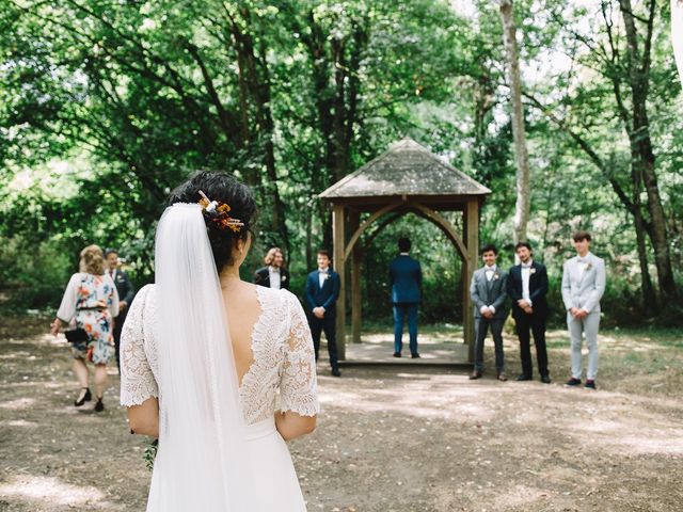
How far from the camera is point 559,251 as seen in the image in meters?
18.2

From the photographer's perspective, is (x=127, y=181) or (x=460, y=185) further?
(x=127, y=181)

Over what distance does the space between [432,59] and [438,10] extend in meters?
1.32

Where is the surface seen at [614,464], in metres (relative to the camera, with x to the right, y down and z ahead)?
(2.45, 1.88, 5.53)

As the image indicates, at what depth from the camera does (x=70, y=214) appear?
1786 centimetres

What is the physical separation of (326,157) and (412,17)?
4.58 meters

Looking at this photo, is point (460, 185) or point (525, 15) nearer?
point (460, 185)

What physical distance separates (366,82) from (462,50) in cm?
289

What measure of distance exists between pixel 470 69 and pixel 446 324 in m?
7.05

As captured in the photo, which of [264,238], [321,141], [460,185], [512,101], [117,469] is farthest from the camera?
[321,141]

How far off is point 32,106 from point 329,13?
778cm

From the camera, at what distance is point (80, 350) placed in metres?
7.40

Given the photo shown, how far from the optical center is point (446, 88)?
17672 millimetres

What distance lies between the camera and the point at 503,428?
6797mm

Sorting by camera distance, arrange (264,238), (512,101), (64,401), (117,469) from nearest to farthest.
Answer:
(117,469), (64,401), (512,101), (264,238)

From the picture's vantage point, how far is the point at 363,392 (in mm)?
8812

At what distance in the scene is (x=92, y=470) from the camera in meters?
5.43

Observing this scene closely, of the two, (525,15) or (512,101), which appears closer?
(512,101)

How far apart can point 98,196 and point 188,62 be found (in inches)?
181

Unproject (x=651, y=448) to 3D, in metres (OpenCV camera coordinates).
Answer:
(3.01, 1.87, 5.97)

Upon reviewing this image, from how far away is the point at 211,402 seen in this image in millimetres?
2076

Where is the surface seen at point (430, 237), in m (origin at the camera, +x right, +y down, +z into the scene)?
(2.78, -0.58, 19.19)

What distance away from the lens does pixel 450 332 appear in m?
15.7
